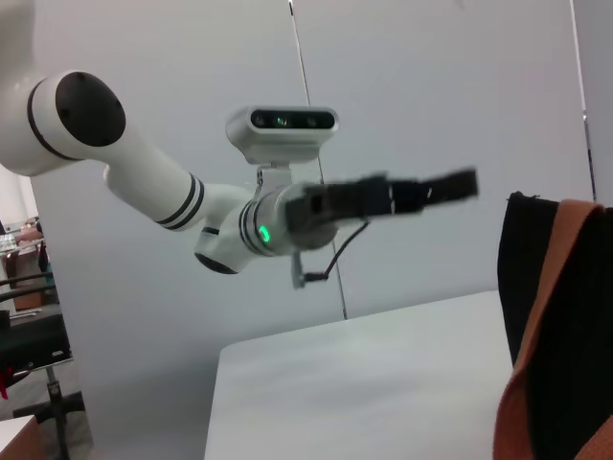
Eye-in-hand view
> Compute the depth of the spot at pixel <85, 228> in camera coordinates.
Close to 31.1 inches.
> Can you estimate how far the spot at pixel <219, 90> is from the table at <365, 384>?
I get 17.5 inches.
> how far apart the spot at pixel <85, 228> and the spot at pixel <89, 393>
Somewhere around 9.0 inches.
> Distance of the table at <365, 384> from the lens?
23.2 inches, roughly.
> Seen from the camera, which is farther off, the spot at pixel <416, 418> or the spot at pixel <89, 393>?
Probably the spot at pixel <89, 393>.
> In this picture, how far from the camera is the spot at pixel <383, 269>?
Somewhere near 33.8 inches.
